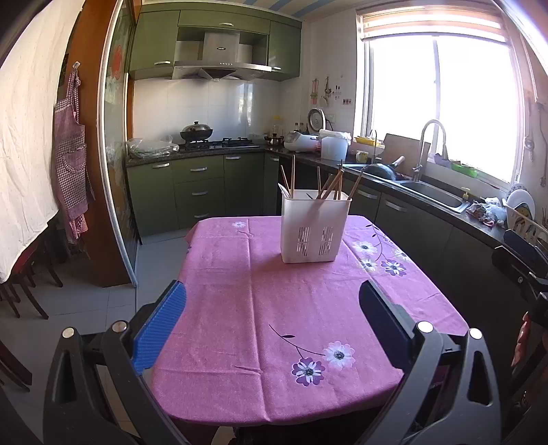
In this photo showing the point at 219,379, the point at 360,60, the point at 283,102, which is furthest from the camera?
the point at 283,102

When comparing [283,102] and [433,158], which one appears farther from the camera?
[283,102]

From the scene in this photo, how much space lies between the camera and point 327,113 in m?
1.827

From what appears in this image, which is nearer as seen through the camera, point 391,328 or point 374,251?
point 391,328

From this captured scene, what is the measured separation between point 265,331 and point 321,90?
2213 millimetres

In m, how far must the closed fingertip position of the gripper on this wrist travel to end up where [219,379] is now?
0.216

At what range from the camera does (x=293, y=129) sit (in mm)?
2195

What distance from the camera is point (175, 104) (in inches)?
71.21

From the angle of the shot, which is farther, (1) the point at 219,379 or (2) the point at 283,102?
(2) the point at 283,102

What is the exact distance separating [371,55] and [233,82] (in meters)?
1.527

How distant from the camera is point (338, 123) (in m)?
1.746

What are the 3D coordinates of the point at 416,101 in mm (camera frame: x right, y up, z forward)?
(1107, 940, 1124)

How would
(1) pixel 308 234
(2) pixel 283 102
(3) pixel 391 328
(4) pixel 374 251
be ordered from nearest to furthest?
1. (3) pixel 391 328
2. (1) pixel 308 234
3. (4) pixel 374 251
4. (2) pixel 283 102

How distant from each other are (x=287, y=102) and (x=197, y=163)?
4.452ft

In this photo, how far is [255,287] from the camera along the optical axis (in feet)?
1.337

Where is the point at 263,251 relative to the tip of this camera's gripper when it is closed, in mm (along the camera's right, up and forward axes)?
(-22, -33, 394)

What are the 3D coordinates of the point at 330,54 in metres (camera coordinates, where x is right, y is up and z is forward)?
(0.582, 1.703, 1.537)

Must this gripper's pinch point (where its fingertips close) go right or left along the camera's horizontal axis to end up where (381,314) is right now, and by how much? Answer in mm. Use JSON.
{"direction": "right", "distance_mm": 51}

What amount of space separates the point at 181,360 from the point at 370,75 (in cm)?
219.6

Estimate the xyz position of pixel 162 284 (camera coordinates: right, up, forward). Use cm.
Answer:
(-78.8, -43.2, 133.3)

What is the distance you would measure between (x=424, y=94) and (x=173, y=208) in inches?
91.30

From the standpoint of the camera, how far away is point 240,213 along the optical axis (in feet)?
7.047

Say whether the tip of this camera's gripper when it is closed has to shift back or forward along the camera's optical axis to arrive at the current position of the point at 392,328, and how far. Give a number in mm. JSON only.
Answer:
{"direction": "back", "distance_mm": 59}

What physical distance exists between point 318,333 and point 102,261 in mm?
1489

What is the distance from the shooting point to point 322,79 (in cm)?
174.3

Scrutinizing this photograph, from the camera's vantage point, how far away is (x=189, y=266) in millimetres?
452

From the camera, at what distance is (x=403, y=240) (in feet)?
2.843
